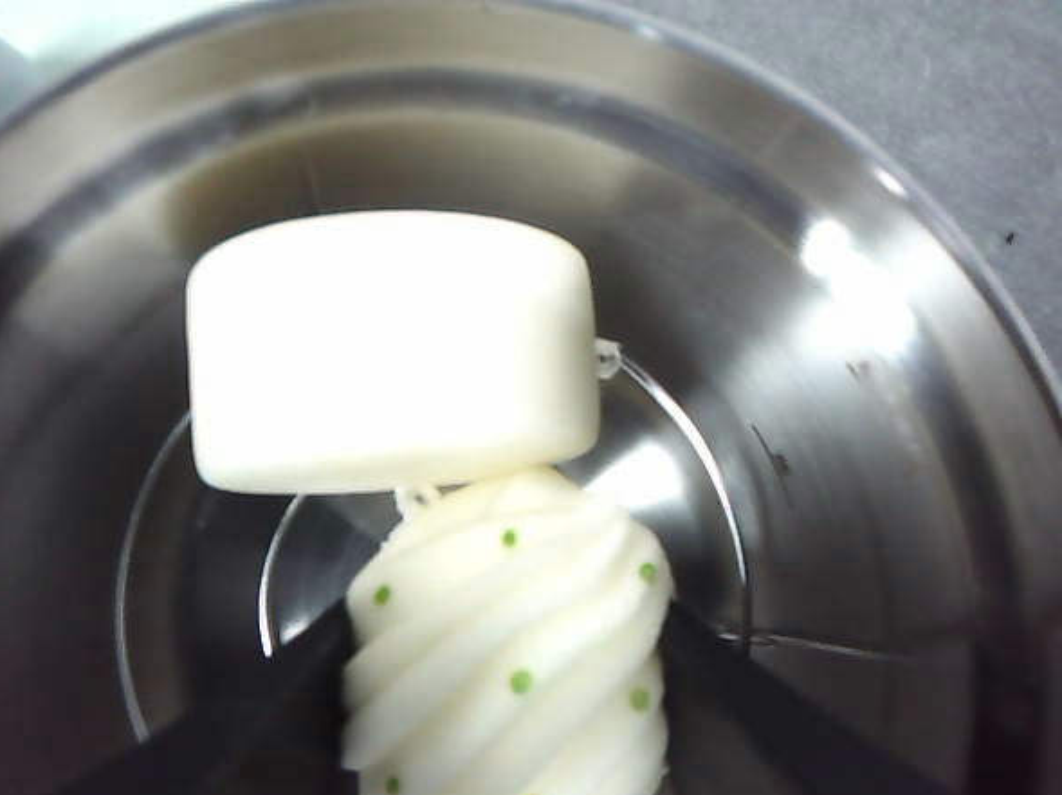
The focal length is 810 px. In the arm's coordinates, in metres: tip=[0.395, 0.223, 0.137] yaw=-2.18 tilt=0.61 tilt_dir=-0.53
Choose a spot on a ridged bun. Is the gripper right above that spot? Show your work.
Ridged bun: pixel (512, 693)
Where the gripper would land: (505, 625)
Offset right in the picture ≈ 0.002 m
Offset up in the picture ≈ -0.008 m
Picture right, in the arm's axes = (cos(yaw), sin(yaw)) = (cos(-2.18), sin(-2.18)) = (-0.572, -0.820)
Picture up, in the arm's axes = (-sin(yaw), cos(yaw)) = (0.820, -0.572)
Move = offset right · picture right + offset up · picture up = 0.002 · (-0.572, -0.820) + (-0.008) · (0.820, -0.572) = (-0.008, 0.003) m
Goal = tip + move = (0.395, 0.223) + (-0.008, 0.003) = (0.387, 0.226) m
Distance to move = √((-0.008)² + 0.003²) = 0.009 m
Lined up (within 0.02 m)? 0.009 < 0.02, so yes
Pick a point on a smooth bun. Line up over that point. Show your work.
Smooth bun: pixel (392, 352)
Where the gripper would land: (505, 625)
Offset right in the picture ≈ -0.013 m
Offset up in the picture ≈ 0.033 m
Picture right, in the arm's axes = (cos(yaw), sin(yaw)) = (cos(-2.18), sin(-2.18)) = (-0.572, -0.820)
Picture up, in the arm's axes = (-sin(yaw), cos(yaw)) = (0.820, -0.572)
Move = offset right · picture right + offset up · picture up = -0.013 · (-0.572, -0.820) + 0.033 · (0.820, -0.572) = (0.034, -0.008) m
Goal = tip + move = (0.395, 0.223) + (0.034, -0.008) = (0.429, 0.215) m
Distance to move = √(0.034² + (-0.008)²) = 0.035 m
Lined up before the move (within 0.02 m)? 0.035 ≥ 0.02, so no
